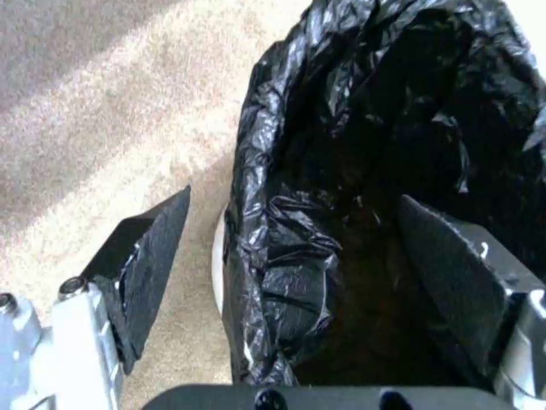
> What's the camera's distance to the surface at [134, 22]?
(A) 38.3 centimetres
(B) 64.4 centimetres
A
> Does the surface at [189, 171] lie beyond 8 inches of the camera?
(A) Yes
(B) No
A
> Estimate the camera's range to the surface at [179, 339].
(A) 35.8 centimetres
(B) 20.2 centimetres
A
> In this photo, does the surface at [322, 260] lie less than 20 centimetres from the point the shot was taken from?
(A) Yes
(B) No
B
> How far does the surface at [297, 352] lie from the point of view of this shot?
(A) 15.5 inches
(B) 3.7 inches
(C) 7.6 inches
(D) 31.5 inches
A
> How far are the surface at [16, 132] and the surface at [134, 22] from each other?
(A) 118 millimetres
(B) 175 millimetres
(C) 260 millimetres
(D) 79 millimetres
B
